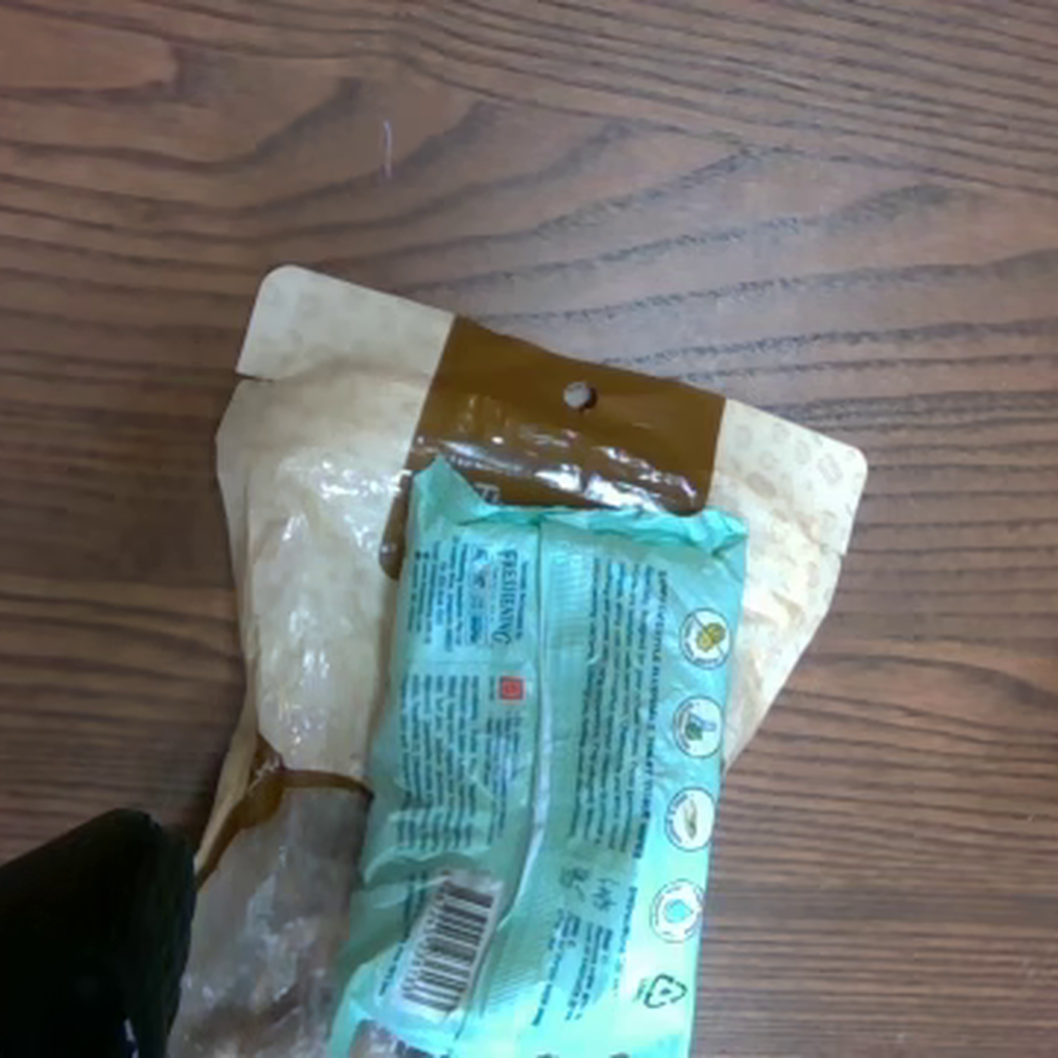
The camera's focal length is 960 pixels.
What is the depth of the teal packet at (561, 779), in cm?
20.2
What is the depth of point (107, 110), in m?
0.209
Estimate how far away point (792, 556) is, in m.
0.243
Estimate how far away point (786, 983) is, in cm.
26.9
